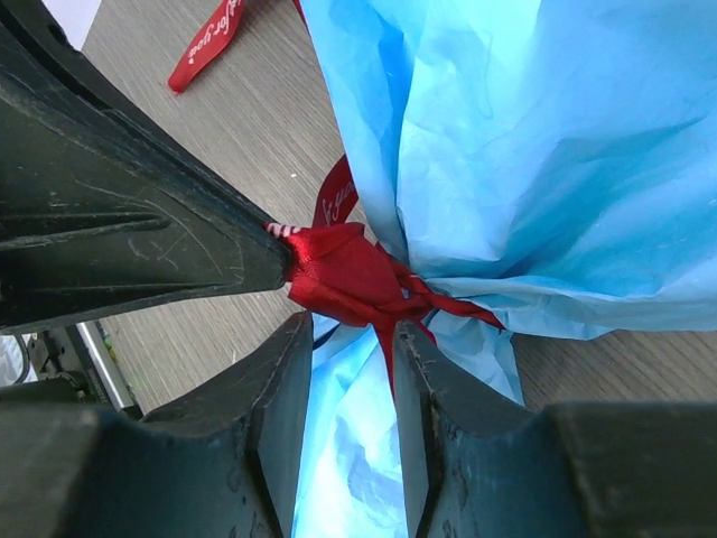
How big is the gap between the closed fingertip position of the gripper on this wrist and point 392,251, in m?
0.03

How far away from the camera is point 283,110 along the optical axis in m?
0.28

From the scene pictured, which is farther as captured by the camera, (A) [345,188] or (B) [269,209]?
(B) [269,209]

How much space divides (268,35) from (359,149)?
0.17 meters

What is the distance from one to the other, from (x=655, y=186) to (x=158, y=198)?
0.416 ft

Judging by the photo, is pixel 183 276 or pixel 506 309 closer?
pixel 183 276

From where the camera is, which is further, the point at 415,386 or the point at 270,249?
the point at 270,249

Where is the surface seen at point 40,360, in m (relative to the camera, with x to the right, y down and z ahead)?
(-0.271, 0.078, 0.410)

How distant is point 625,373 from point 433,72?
13.1cm

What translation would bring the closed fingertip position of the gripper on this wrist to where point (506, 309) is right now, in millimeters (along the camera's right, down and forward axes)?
(52, -4, 10)

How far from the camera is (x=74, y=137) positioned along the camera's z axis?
0.10 metres

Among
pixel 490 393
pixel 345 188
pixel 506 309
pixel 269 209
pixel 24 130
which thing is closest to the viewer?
pixel 490 393

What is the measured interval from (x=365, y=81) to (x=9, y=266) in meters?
0.12

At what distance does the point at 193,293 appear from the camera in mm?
133

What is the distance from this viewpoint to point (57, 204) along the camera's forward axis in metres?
0.12

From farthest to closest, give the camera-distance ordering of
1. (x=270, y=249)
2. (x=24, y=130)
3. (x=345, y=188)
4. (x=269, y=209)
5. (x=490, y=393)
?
(x=269, y=209) → (x=345, y=188) → (x=270, y=249) → (x=24, y=130) → (x=490, y=393)

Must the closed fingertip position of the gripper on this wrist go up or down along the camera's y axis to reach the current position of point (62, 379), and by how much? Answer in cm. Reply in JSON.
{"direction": "down", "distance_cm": 7.0}

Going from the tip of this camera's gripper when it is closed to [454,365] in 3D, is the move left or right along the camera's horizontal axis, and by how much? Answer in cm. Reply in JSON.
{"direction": "right", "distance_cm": 2.3}

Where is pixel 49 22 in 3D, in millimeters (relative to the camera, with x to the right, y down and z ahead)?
(-76, -61, 119)

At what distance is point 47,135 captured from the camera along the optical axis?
0.11 meters

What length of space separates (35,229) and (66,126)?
0.03m

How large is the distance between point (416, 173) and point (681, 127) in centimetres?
6.7

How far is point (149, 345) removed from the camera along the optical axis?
0.35m

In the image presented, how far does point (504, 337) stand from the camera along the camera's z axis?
0.592ft

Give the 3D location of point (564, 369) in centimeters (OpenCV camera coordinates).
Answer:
(8.1, 4.0, 19.1)

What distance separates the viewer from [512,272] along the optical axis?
0.533 ft

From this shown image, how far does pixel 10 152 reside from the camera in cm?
10.8
